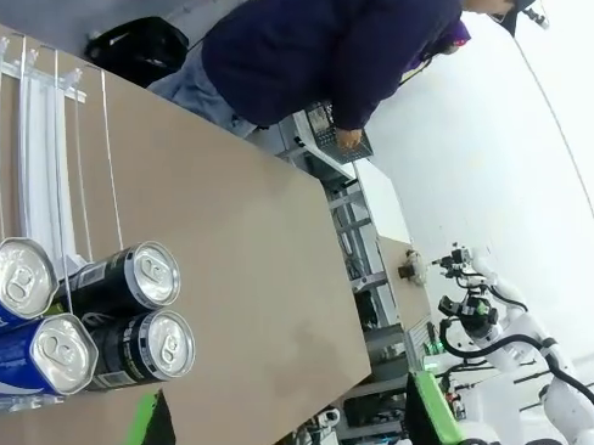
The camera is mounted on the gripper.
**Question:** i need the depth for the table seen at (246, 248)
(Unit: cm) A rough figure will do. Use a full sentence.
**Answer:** The z-distance from the camera to the table seen at (246, 248) is 80 centimetres.

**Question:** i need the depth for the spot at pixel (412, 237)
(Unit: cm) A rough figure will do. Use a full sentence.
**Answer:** The z-distance from the camera to the spot at pixel (412, 237) is 450 centimetres.

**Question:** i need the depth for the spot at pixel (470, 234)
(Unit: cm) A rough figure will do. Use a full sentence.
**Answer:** The z-distance from the camera to the spot at pixel (470, 234) is 423 centimetres.

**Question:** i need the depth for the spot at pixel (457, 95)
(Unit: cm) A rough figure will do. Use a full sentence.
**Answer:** The z-distance from the camera to the spot at pixel (457, 95) is 436 centimetres.

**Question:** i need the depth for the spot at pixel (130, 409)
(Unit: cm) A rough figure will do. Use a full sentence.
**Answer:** The z-distance from the camera to the spot at pixel (130, 409) is 43 centimetres.

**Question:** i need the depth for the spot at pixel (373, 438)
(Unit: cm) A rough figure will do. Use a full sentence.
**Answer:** The z-distance from the camera to the spot at pixel (373, 438) is 274 centimetres.

